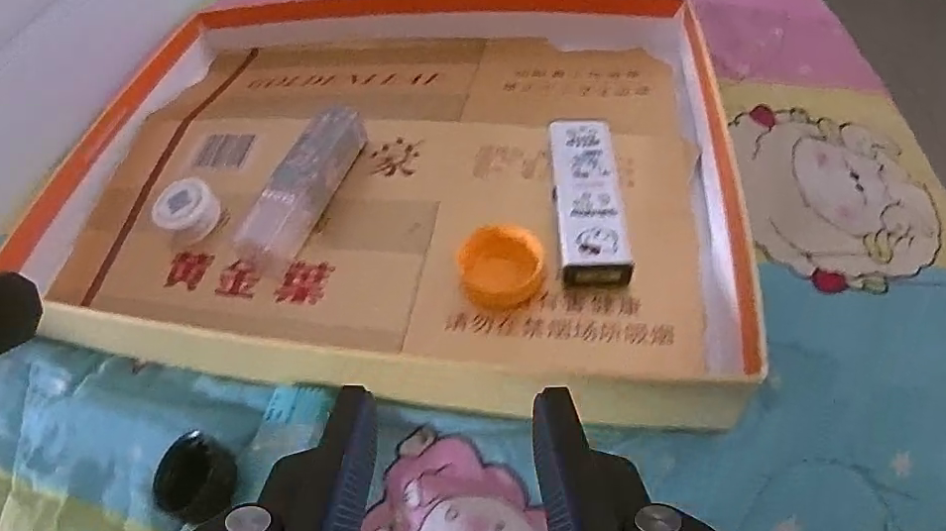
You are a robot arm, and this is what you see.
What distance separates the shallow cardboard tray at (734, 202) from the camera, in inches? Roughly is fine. It's roughly 8 in from the lens.
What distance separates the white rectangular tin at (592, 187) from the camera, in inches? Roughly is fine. It's roughly 9 in from the lens.
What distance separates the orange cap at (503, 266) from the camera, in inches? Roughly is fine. It's roughly 9 in from the lens.
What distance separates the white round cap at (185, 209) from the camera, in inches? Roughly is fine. It's roughly 10 in from the lens.
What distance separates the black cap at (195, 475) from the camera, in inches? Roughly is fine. It's roughly 7 in from the lens.
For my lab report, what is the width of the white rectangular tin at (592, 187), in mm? Maybe 25 mm.
